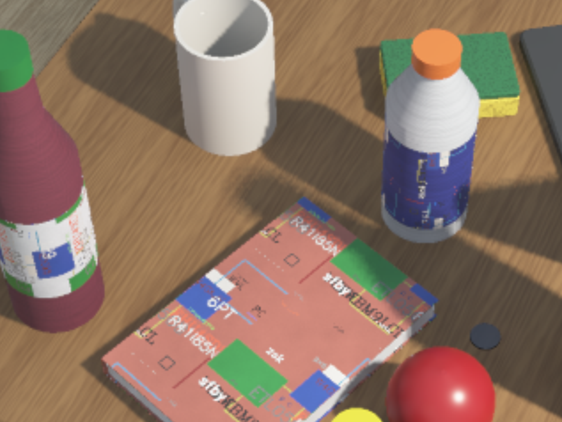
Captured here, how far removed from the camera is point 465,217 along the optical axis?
1.081 meters

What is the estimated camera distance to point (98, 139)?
113.4 centimetres

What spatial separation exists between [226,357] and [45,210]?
0.493 ft

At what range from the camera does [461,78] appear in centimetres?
98.0

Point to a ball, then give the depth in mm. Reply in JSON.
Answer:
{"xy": [440, 401], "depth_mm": 925}

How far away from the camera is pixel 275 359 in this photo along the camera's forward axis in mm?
996

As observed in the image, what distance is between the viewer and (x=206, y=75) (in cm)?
106.0

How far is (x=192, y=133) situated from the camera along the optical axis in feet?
3.686

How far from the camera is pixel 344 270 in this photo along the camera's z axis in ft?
3.401

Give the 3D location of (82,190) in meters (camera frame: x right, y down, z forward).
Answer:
(-0.118, -0.012, 0.960)

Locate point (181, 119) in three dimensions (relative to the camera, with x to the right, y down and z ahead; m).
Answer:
(-0.070, -0.065, 1.143)

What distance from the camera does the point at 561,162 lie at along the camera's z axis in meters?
1.109
